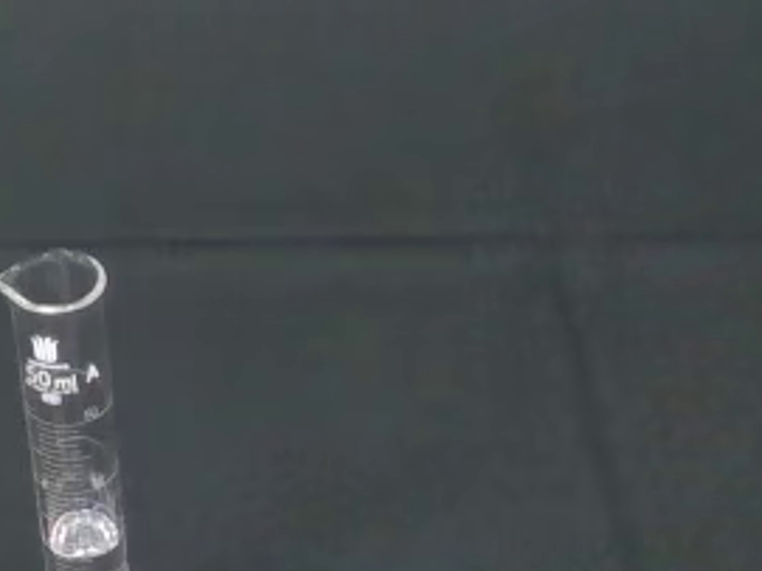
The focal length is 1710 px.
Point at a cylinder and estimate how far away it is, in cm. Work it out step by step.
Pixel: (54, 288)
Edge pixels: (34, 490), (118, 483)
Size in the image = √((118 − 34)² + (490 − 483)²) = 84 px
Physical size ≈ 2.5 cm
Depth = focal length × physical size / size in the image = 1710 × 2.5 / 84 = 50.9 cm
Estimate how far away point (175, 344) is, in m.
0.747
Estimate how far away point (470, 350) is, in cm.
74.5
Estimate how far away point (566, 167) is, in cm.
85.0
